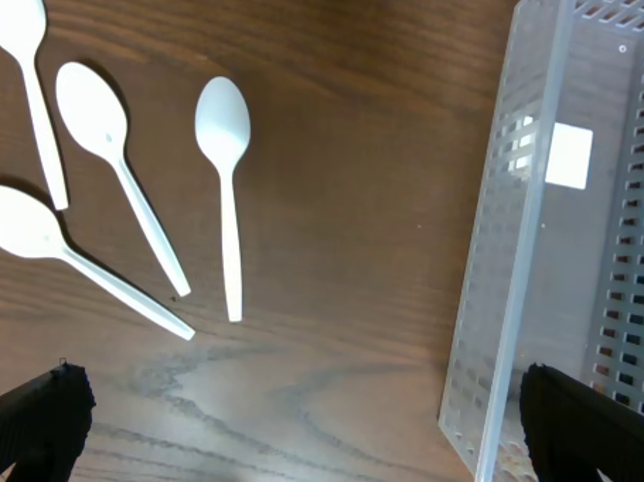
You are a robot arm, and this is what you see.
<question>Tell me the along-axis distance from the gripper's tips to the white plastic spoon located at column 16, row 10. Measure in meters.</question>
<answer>0.268</answer>
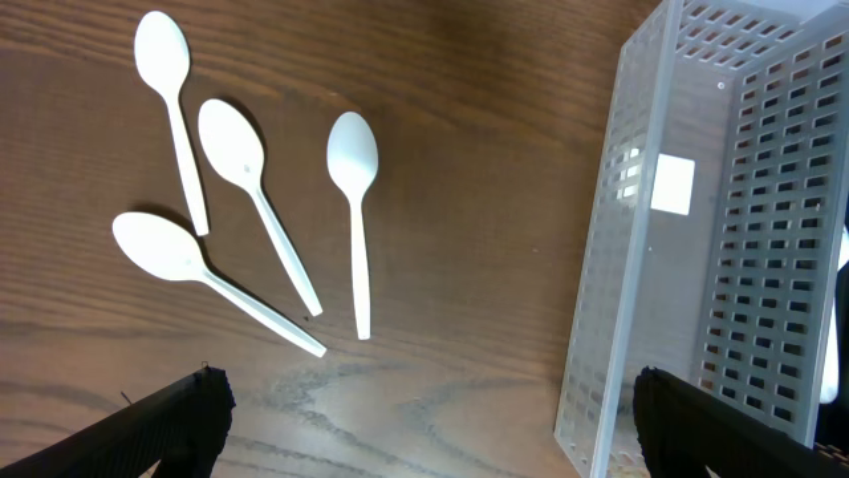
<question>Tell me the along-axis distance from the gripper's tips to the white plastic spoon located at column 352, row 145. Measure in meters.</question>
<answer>0.246</answer>
